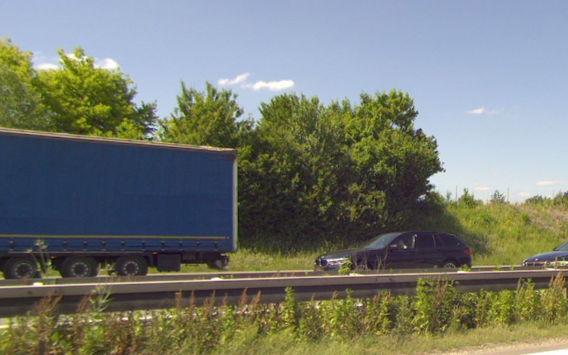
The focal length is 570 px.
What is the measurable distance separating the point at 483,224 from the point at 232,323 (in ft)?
111

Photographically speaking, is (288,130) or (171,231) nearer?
(171,231)

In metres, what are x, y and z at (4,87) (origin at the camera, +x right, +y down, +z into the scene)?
(-12.84, -3.98, 30.25)

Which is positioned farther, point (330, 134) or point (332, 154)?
point (332, 154)

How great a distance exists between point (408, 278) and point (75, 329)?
13.7 ft

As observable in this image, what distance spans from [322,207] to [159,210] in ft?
50.1

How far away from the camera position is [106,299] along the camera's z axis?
6.48 m

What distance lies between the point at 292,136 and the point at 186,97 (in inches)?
235

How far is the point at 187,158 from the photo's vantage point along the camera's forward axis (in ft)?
60.0

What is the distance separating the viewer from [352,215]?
3268cm

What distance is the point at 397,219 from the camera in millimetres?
33692

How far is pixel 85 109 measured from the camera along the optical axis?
34.7m

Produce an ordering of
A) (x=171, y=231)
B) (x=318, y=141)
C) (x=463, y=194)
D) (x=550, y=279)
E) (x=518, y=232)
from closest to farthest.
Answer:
(x=550, y=279), (x=171, y=231), (x=318, y=141), (x=518, y=232), (x=463, y=194)

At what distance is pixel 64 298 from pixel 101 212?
11.2 metres

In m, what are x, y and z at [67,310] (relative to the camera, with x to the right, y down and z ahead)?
(-2.31, 1.41, 6.68)

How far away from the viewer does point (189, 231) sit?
1804cm

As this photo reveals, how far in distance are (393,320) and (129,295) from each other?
3045 mm

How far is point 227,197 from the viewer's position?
1856cm

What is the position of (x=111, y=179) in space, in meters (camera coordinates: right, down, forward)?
(-4.77, 0.11, 17.47)

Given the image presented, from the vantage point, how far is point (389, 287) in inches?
302

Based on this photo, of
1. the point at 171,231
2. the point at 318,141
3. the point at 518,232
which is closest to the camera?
the point at 171,231

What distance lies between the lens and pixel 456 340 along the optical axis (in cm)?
668

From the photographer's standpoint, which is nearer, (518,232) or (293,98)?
(293,98)
